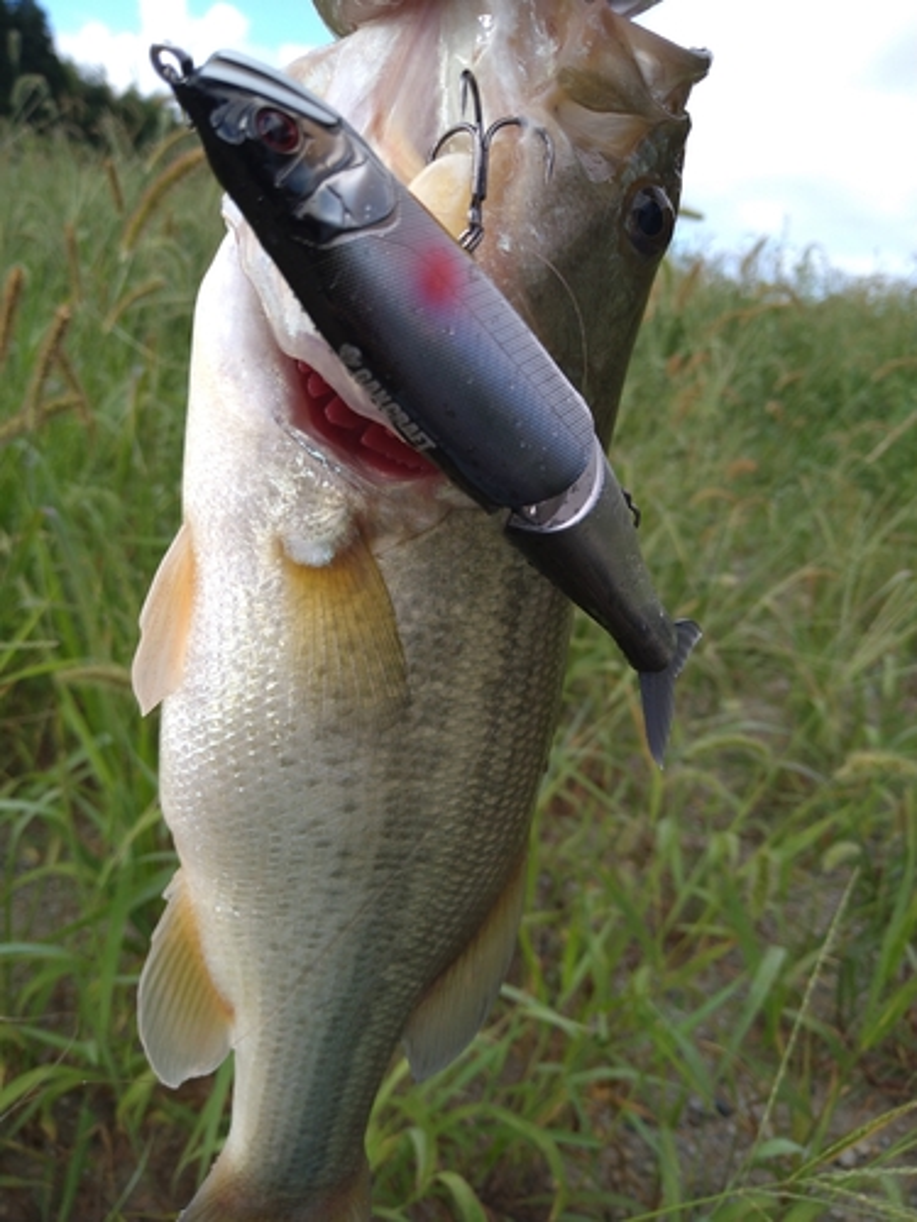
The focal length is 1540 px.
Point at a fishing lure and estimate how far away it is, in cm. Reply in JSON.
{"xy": [436, 348], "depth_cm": 28.2}
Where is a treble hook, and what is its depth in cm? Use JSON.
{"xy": [482, 155], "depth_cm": 33.0}
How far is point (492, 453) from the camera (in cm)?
29.0
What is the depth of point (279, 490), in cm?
38.4
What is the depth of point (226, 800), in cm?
39.3
